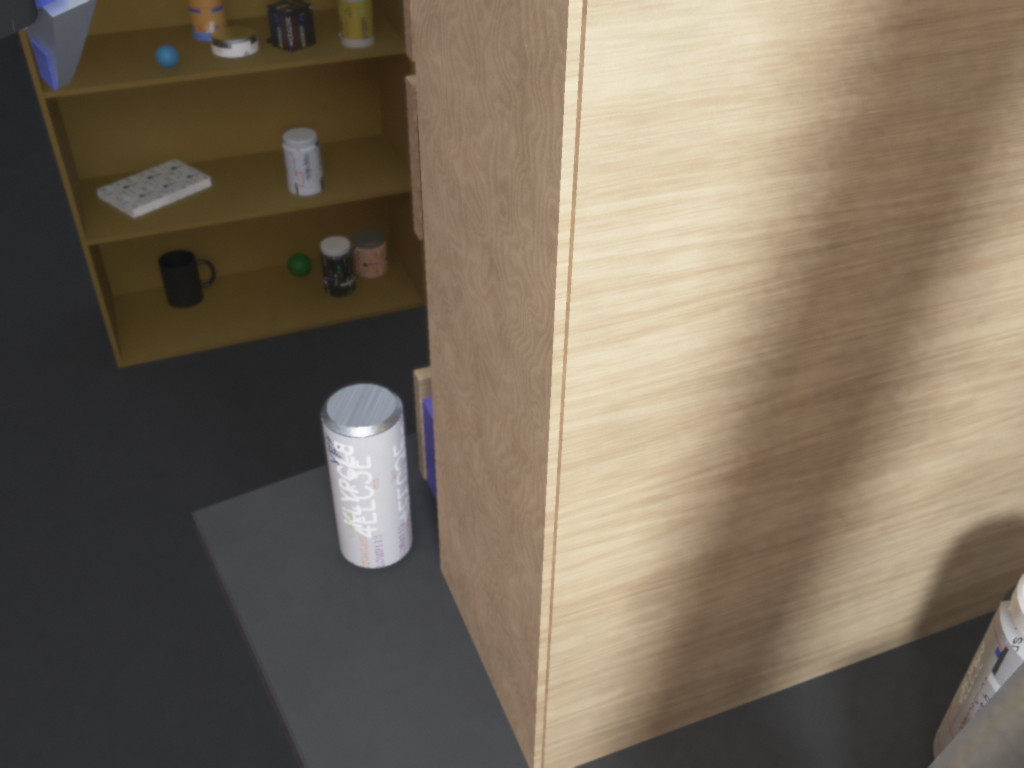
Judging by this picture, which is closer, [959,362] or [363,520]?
[959,362]

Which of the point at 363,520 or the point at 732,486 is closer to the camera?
the point at 732,486

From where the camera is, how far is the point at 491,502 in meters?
0.538

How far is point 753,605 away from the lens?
1.847 ft

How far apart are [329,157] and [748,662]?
180.5 centimetres

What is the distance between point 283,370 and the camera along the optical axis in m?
2.080

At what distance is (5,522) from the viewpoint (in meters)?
1.733

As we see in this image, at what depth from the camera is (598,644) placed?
1.726 feet

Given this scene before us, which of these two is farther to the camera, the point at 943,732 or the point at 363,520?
the point at 363,520

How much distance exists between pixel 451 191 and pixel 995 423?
1.062ft

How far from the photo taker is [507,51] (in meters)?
0.367

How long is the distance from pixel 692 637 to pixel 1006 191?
0.928 ft

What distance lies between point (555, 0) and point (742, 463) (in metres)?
0.248

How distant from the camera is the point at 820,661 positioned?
63.6 centimetres

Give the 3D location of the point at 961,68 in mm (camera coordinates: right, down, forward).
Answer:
(173, -122, 383)

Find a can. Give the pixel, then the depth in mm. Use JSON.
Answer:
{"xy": [368, 474], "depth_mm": 652}

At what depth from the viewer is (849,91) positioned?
0.369m

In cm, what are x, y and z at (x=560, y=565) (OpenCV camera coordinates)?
(2.3, 8.6, 47.3)
